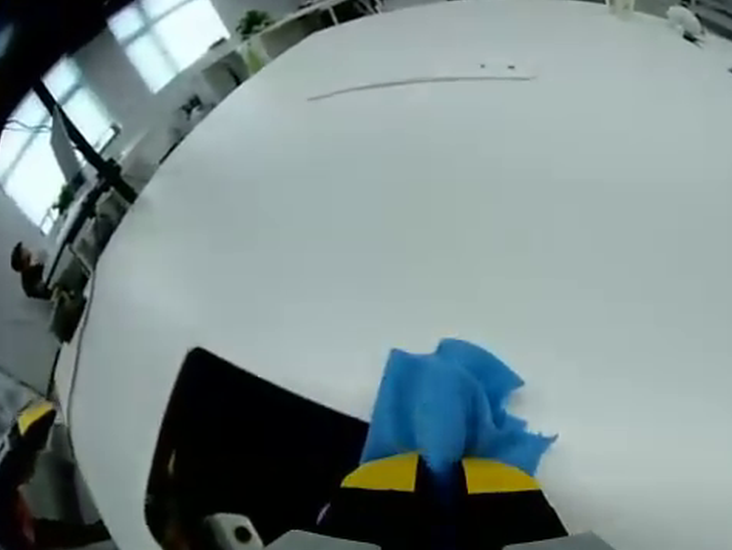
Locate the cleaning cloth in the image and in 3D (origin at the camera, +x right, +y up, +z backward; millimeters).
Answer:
(448, 400), at (28, -44, -104)

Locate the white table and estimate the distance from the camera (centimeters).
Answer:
[530,195], 18.1 centimeters

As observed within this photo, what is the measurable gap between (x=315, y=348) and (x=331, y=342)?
0.010 m

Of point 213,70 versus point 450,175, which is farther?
point 213,70

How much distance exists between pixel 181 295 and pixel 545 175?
1.043ft

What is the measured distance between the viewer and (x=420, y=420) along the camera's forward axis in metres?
0.105

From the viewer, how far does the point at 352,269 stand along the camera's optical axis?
0.662 feet

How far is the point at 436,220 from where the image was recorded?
198 mm

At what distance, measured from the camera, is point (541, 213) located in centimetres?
17.1

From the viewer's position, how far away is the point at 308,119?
1.220 feet

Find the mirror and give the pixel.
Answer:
(244,450)

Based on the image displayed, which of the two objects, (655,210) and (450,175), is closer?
(655,210)

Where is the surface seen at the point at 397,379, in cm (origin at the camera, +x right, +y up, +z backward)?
(1.2, -4.2, -12.7)

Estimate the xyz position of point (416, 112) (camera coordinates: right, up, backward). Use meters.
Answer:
(0.042, 0.160, -0.287)

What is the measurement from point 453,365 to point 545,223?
10.9cm

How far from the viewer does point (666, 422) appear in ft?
0.280

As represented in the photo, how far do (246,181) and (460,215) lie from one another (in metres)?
0.252

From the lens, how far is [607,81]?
229 mm

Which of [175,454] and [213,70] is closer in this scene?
[175,454]

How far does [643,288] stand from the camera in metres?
0.122
